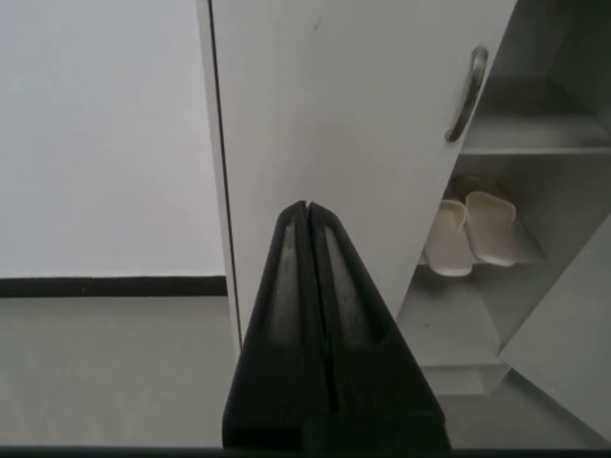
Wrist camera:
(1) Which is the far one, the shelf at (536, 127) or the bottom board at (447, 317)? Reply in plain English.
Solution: The bottom board lies farther out.
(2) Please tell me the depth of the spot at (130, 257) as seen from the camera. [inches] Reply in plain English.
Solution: Looks like 33.8 inches.
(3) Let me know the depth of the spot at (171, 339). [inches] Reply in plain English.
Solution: The spot at (171, 339) sits about 34.5 inches away.
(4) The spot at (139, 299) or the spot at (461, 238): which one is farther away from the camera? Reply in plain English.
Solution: The spot at (139, 299), I'd say.
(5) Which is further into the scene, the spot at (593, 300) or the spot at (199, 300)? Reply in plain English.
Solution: That would be the spot at (199, 300).
